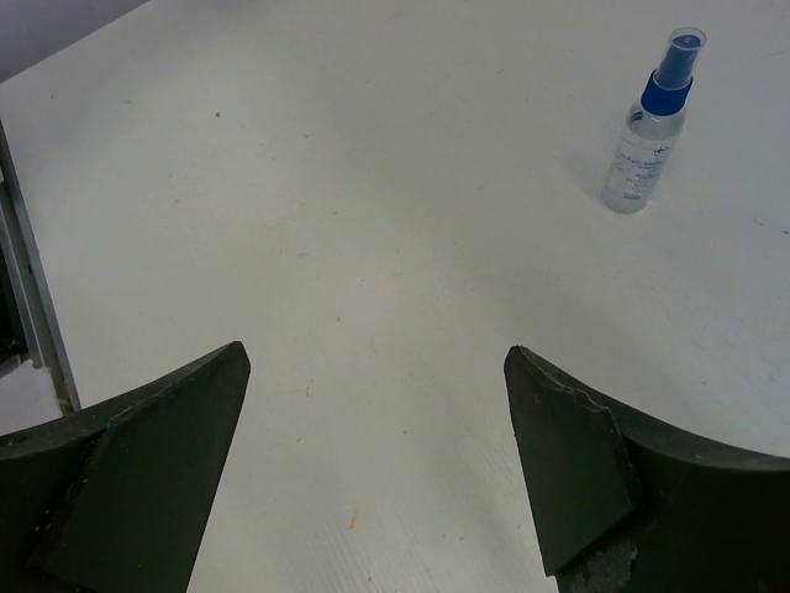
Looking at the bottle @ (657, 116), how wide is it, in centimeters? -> About 3.0 centimeters.
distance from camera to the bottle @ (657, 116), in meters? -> About 0.273 meters.
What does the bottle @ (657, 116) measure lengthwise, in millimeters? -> About 126 millimeters.
